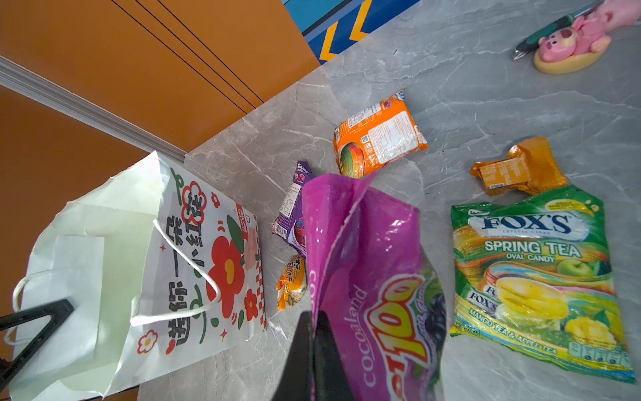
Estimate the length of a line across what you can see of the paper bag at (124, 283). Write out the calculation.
Real size: about 20.5 cm
Endpoints: (89, 193), (160, 375)
Size in the image = sqrt((160 - 89)^2 + (375 - 193)^2) = 195 px
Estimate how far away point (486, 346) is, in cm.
25.0
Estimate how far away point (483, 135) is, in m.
0.32
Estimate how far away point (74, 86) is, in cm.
59.8
